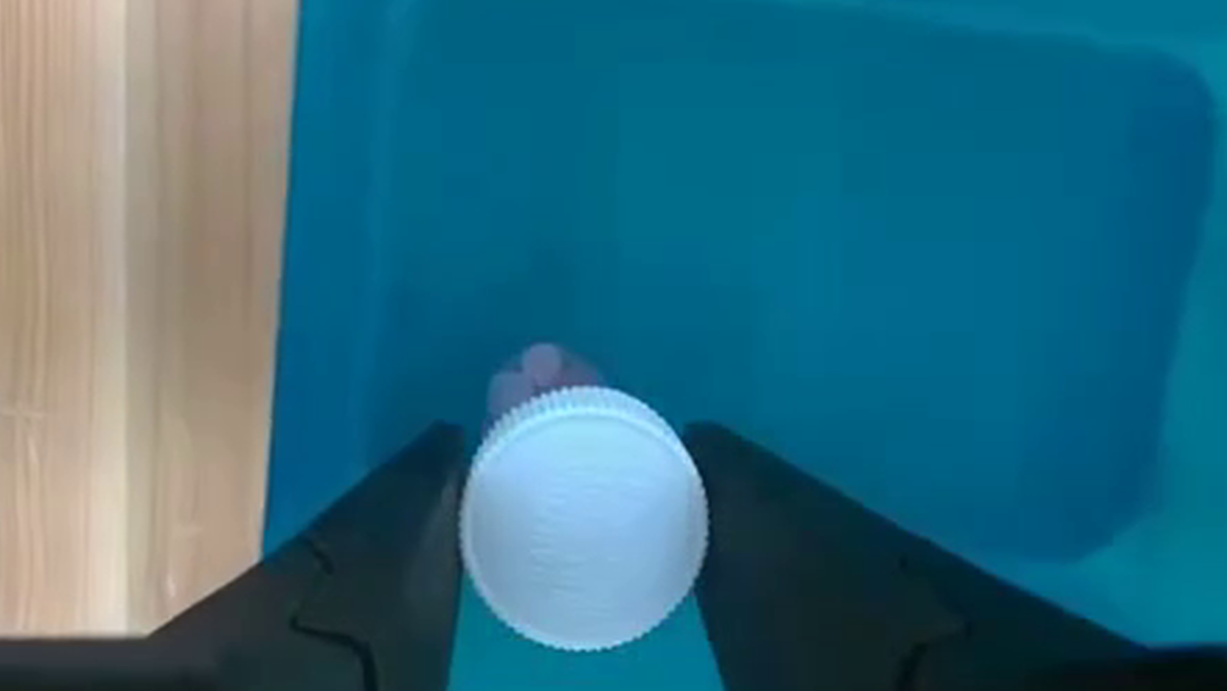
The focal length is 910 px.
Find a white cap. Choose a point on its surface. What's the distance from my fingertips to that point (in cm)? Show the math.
Where the fingertips would meet: pixel (581, 456), depth ≈ 10.9 cm
White cap: pixel (587, 523), depth ≈ 9.1 cm
Forward = object depth - fingertip depth = 9.1 - 10.9 = -1.8 cm
Right of the fingertips ≈ -0.1 cm
Down from the fingertips ≈ 0.4 cm
Straight-line distance = √(forward² + right² + down²) = √((-1.8)² + (-0.1)² + 0.4²) = 1.8 cm
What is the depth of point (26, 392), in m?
0.163
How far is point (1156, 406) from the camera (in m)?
0.185
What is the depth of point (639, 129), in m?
0.168
